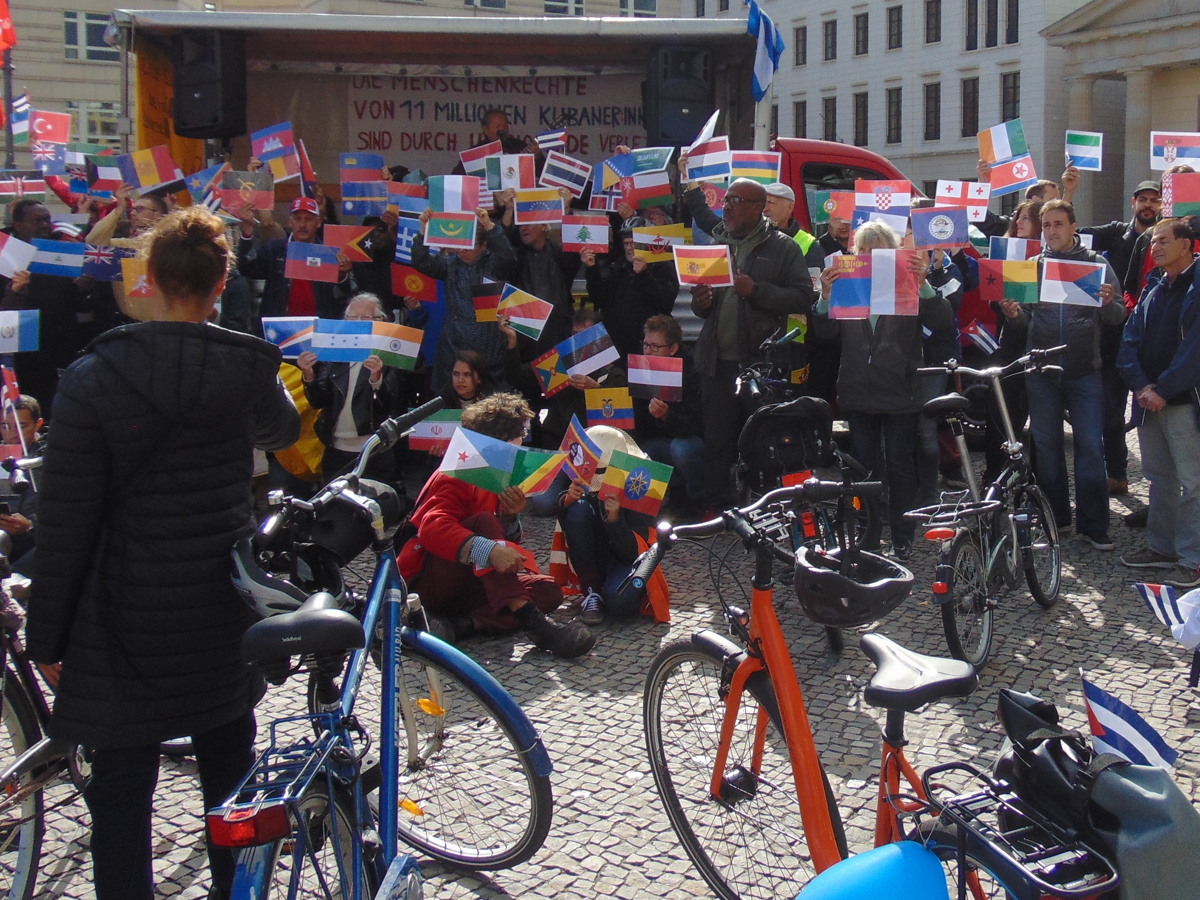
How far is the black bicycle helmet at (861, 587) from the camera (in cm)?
286.9
